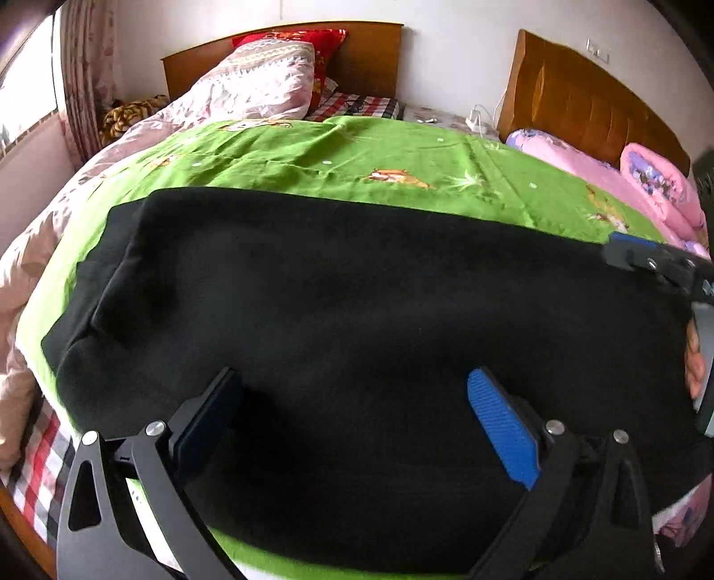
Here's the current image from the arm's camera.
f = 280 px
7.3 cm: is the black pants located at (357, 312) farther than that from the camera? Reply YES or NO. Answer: YES
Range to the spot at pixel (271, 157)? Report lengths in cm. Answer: Estimated at 27.0 cm.
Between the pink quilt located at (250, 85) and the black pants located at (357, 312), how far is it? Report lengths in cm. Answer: I'd say 121.2 cm.
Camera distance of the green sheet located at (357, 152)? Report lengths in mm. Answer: Somewhere near 307 mm.
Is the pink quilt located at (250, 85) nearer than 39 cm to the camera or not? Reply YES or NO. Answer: NO
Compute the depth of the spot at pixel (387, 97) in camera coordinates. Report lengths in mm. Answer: Approximately 1243 mm.
